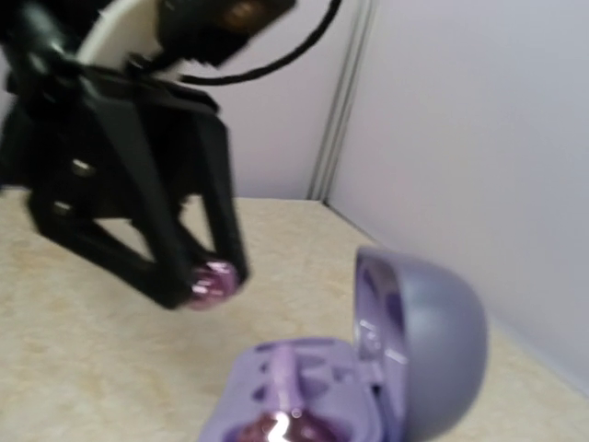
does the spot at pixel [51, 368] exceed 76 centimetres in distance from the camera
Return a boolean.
false

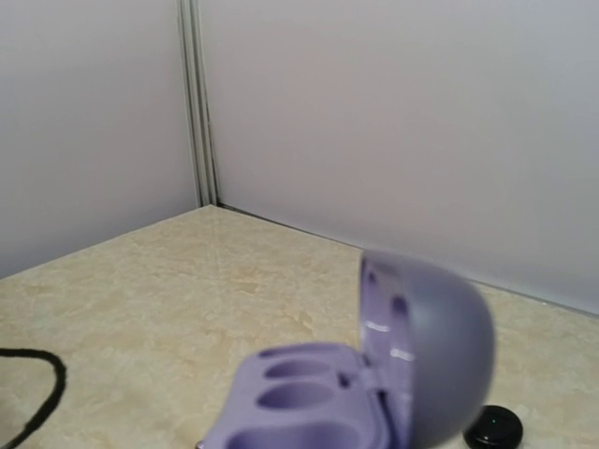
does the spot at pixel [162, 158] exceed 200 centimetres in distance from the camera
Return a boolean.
false

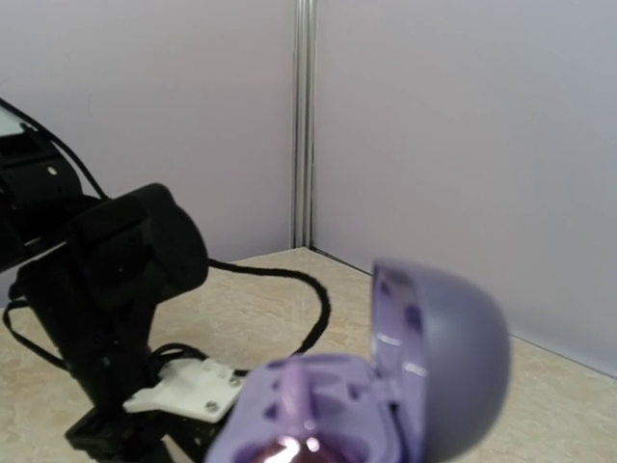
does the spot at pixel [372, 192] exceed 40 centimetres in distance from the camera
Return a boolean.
true

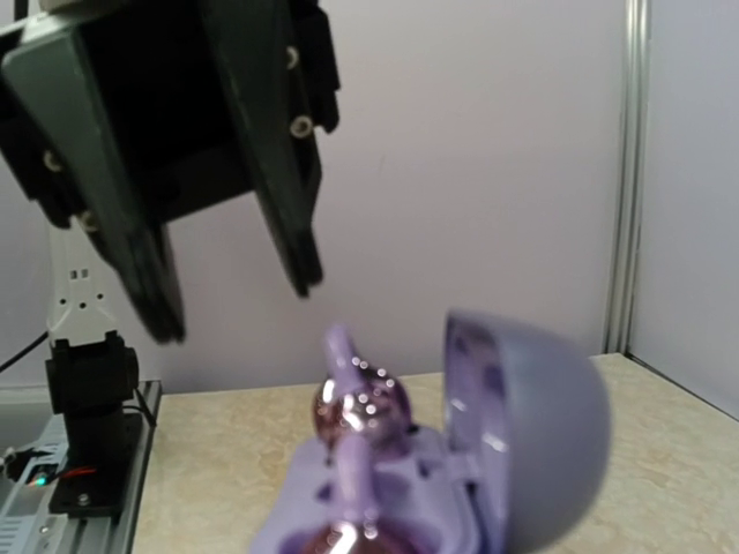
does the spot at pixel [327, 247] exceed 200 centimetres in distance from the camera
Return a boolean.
false

